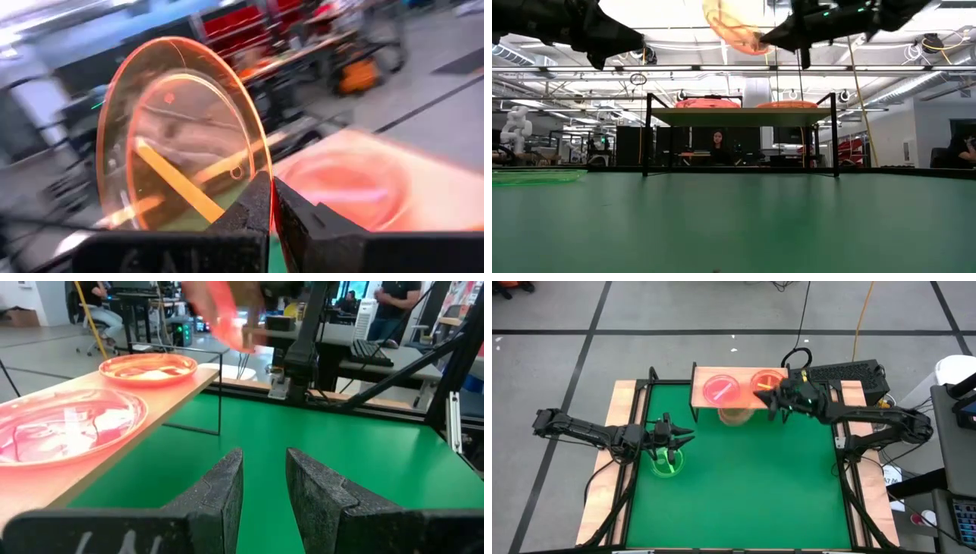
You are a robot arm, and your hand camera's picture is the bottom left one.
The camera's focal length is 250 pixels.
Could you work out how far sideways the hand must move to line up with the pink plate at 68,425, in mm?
From here, 202 mm to the left.
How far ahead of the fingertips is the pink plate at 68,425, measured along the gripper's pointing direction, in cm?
14.9 cm or so.
